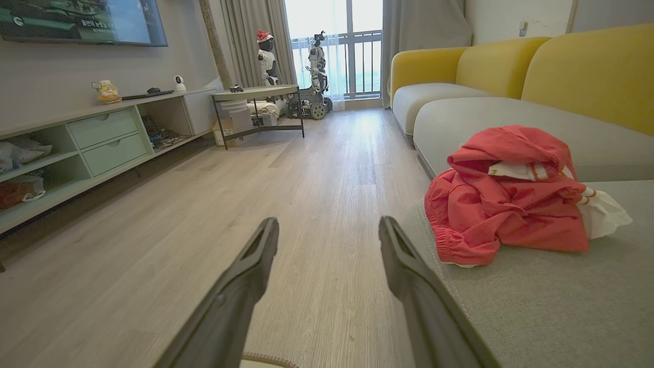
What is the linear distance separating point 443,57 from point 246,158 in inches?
83.00

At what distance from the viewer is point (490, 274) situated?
0.30 m

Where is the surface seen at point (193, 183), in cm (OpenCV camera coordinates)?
(-85.7, 0.0, 164.5)

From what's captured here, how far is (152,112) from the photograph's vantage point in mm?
2090

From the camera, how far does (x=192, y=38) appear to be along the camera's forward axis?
271.0cm

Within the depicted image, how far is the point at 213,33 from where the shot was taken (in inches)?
101.54

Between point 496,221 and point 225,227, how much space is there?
3.453ft

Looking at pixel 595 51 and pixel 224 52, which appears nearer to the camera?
pixel 595 51

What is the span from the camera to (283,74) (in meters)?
3.47

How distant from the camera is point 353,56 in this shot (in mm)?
3588

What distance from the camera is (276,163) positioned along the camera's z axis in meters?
1.84

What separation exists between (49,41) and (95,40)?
30.6 cm

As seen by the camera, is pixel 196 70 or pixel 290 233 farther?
pixel 196 70

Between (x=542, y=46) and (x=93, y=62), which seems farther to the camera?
(x=93, y=62)

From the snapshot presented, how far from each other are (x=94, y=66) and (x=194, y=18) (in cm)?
147.4

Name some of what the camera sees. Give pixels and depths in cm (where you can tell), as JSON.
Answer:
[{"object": "seat", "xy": [561, 302], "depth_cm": 24.7}, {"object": "small table", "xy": [257, 92]}]

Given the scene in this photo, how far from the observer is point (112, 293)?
0.82m

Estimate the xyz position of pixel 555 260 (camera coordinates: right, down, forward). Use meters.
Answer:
(0.270, 0.091, 0.291)
